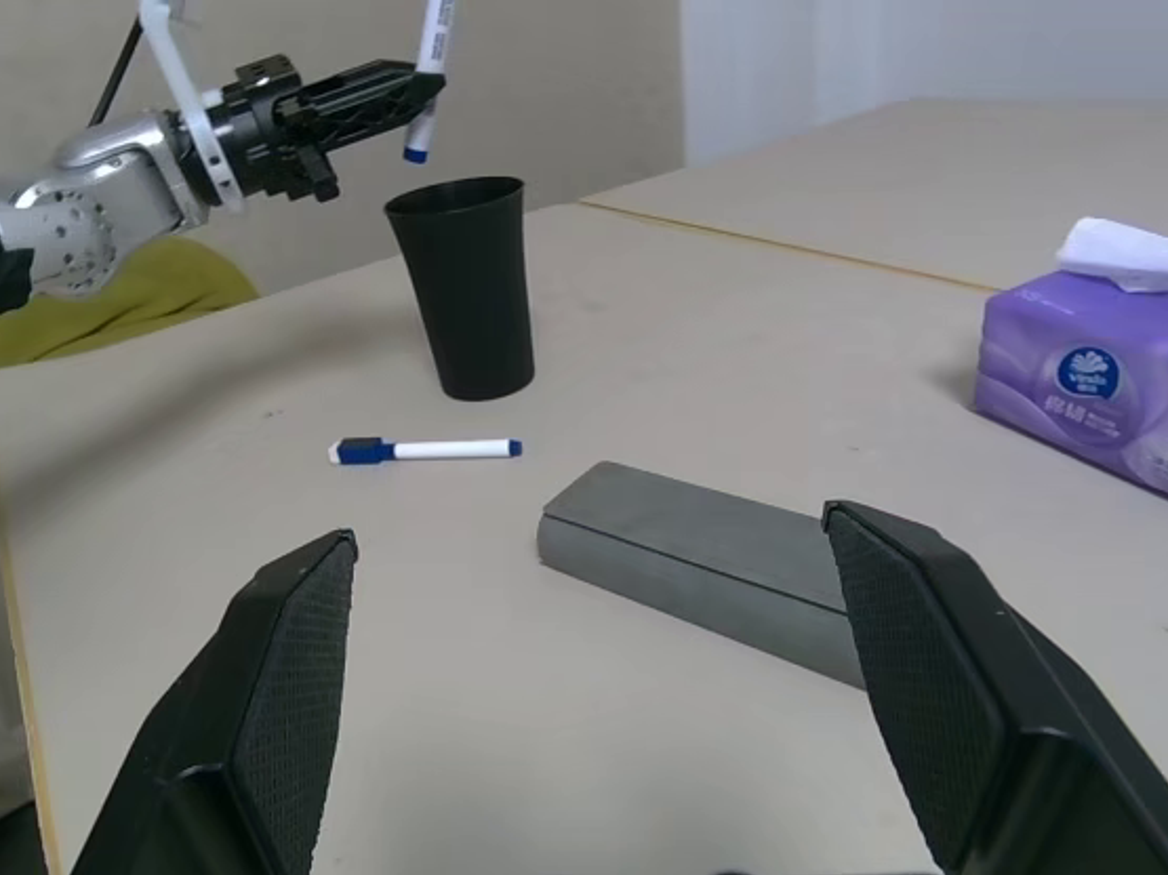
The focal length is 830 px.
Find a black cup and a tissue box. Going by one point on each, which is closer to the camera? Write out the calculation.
Black cup: pixel (457, 230), depth: about 46.1 cm
Tissue box: pixel (1097, 369), depth: about 35.0 cm
Compare the depths: 35.0 < 46.1
Closer: tissue box
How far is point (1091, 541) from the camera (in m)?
0.327
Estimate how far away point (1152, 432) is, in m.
0.335
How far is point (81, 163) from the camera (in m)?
0.410
